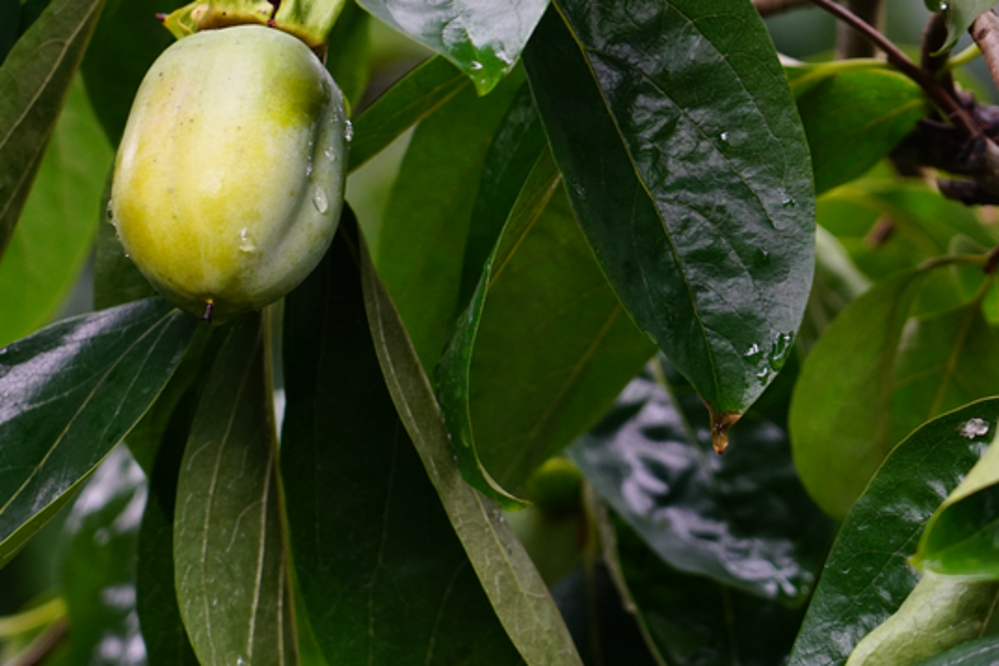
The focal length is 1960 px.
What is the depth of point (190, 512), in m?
0.438
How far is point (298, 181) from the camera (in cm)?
40.6
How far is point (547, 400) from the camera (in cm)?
53.3
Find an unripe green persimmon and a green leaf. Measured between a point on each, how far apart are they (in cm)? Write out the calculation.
Unripe green persimmon: at (231, 168), depth ≈ 39.9 cm
Green leaf: at (678, 147), depth ≈ 41.8 cm
Gap in the image plane ≈ 9.4 cm
Depth gap = 41.8 − 39.9 = 1.9 cm
Straight-line distance = √(gap in the image plane² + depth gap²) = √(9.4² + 1.9²) = 9.6 cm
